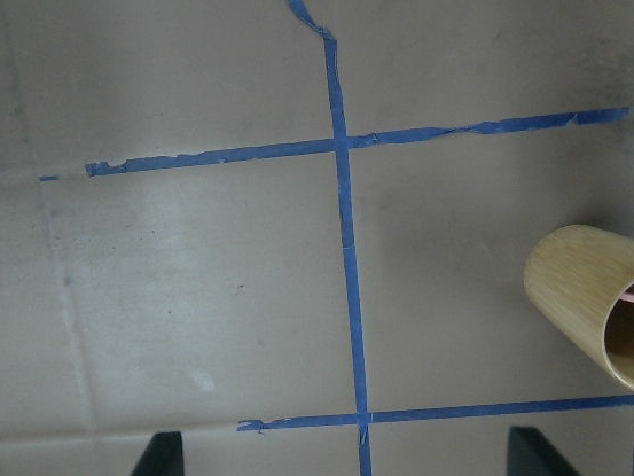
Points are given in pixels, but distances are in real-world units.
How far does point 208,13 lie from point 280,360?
0.289 m

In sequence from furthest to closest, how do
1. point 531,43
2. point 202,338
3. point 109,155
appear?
1. point 202,338
2. point 109,155
3. point 531,43

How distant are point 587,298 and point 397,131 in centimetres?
18.3

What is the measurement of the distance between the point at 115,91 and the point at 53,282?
0.173 metres

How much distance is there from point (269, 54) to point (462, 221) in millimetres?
202

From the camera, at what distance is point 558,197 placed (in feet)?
1.398

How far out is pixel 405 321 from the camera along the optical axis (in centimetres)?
45.0

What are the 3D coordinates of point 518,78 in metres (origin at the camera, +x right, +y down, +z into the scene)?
(0.154, -0.122, 0.409)

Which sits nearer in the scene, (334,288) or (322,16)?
(322,16)

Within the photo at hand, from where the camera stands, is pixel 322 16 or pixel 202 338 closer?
pixel 322 16

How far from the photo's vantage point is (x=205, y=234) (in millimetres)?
441

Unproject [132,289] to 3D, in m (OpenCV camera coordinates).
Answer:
(-0.159, 0.044, 0.453)

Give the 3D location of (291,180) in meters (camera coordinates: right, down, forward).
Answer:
(-0.021, -0.046, 0.430)

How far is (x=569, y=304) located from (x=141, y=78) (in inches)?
14.03

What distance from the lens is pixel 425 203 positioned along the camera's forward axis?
430 mm

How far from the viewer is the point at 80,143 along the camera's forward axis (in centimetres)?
43.0

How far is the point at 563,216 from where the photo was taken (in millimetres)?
429

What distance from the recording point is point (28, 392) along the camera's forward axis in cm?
47.6

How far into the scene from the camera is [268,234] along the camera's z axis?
439mm

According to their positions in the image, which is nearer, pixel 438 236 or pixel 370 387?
pixel 438 236

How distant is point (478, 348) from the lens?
45.3cm

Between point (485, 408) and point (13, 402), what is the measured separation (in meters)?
0.426

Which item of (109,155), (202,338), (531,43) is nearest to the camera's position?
(531,43)
